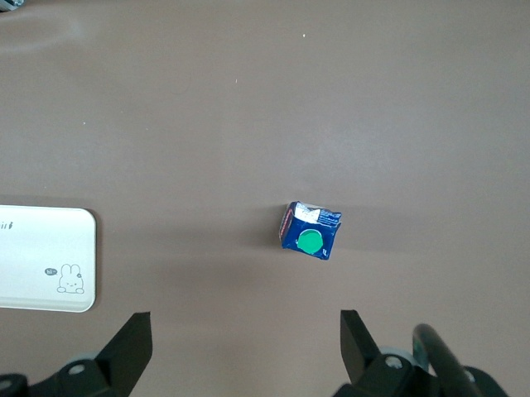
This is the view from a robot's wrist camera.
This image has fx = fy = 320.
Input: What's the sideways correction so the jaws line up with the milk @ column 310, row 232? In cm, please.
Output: Roughly 7.2 centimetres to the right for the milk @ column 310, row 232.
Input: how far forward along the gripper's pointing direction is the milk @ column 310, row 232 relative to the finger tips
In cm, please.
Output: 26.8 centimetres along the approach axis.
